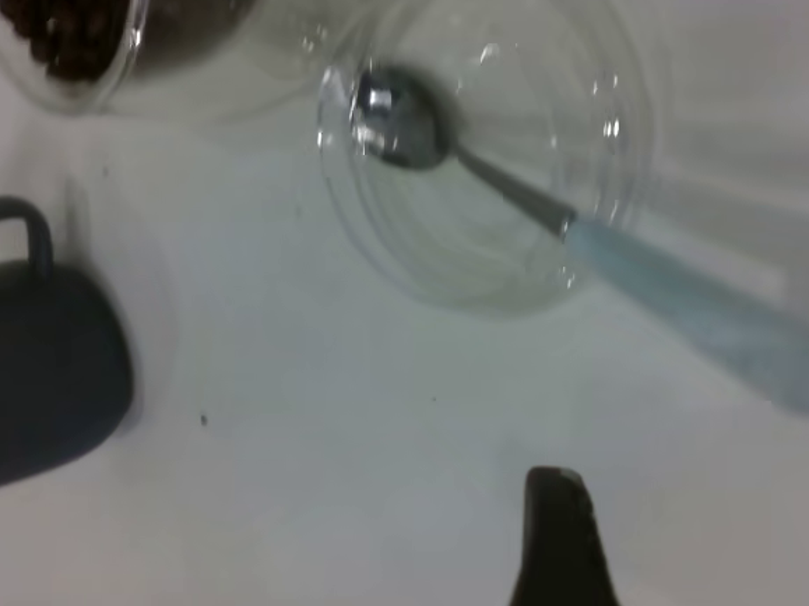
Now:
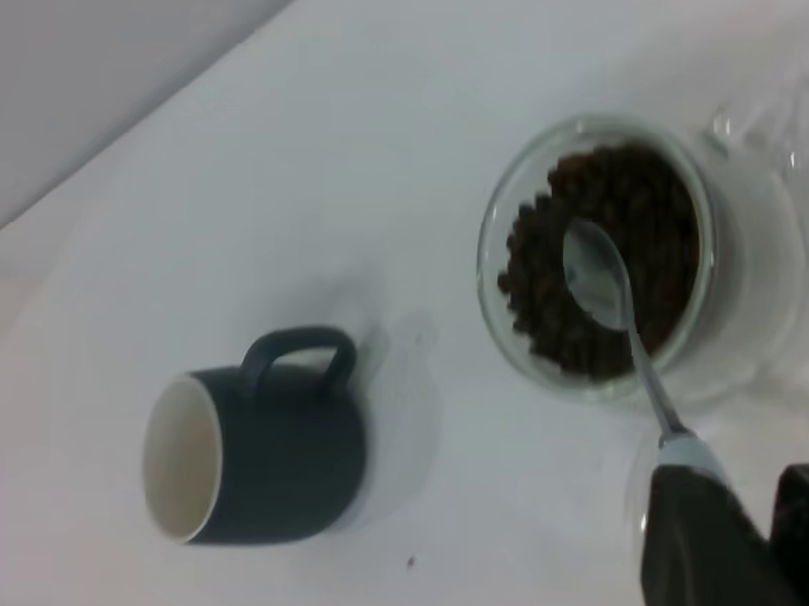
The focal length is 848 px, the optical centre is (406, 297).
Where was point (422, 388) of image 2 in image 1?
[131, 224]
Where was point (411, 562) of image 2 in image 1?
[204, 418]
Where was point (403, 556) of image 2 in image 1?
[195, 415]
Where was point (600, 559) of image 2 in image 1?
[344, 317]
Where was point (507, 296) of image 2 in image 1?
[13, 23]
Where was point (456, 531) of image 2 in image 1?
[222, 362]
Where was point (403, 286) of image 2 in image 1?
[67, 118]
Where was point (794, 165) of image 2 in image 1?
out of view
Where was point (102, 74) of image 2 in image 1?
out of view
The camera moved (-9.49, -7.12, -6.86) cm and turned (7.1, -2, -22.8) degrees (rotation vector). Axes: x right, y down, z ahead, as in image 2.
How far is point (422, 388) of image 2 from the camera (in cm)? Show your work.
Same point in image 1: (131, 224)
Lens distortion: small
Corrected for the turn = (131, 224) rotated by (-7.1, 2, 22.8) degrees = (193, 234)
Shift in x = 193 − 422 = -229 px
Pixels from centre = 193 − 406 = -213 px
Depth = (focal length × move right − pixels from centre × move ahead) / shift = (848 × (-9.49) − (-213) × (-6.86)) / (-229) = (-8047.52 − 1461.18) / (-229) = -9508.7 / (-229) = 41.5 cm
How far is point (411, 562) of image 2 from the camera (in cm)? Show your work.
Same point in image 1: (204, 418)
Lens distortion: small
Corrected for the turn = (204, 418) rotated by (-7.1, 2, 22.8) degrees = (179, 439)
Shift in x = 179 − 411 = -232 px
Pixels from centre = 179 − 406 = -227 px
Depth = (focal length × move right − pixels from centre × move ahead) / shift = (848 × (-9.49) − (-227) × (-6.86)) / (-232) = (-8047.52 − 1557.22) / (-232) = -9604.74 / (-232) = 41.4 cm
